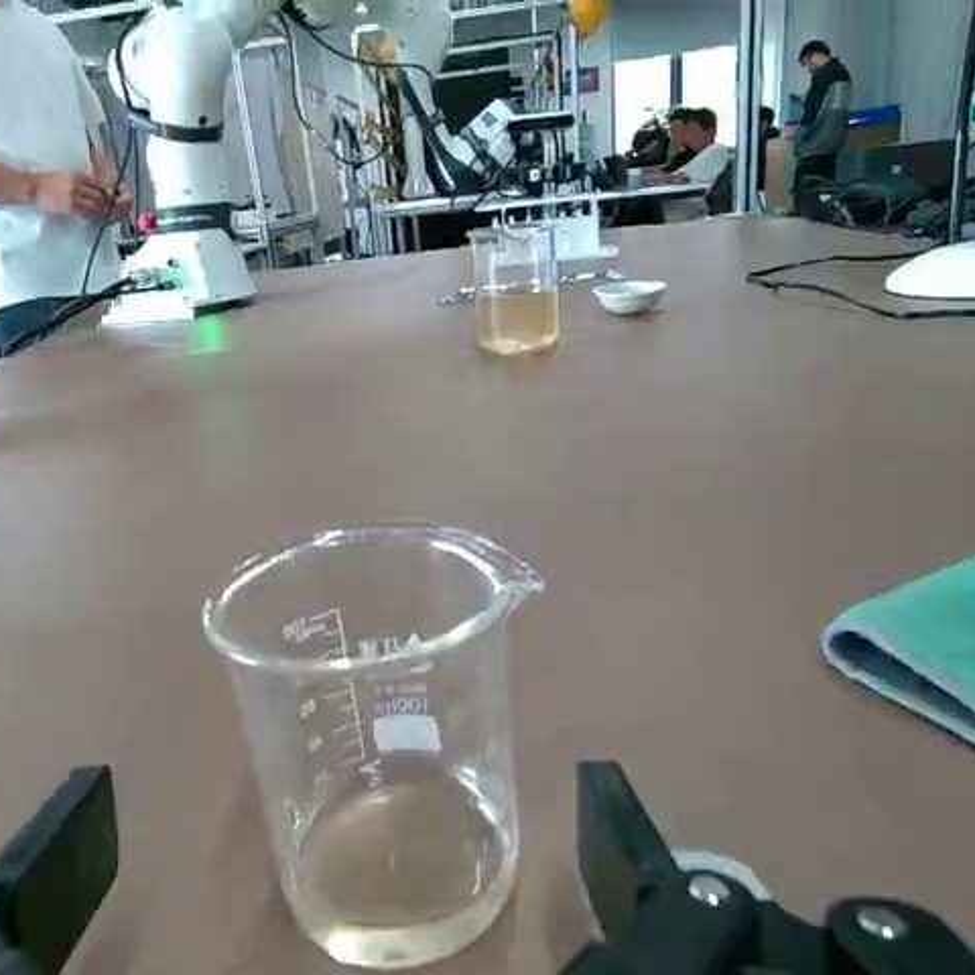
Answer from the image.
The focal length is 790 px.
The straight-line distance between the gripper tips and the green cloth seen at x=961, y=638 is 17 cm.
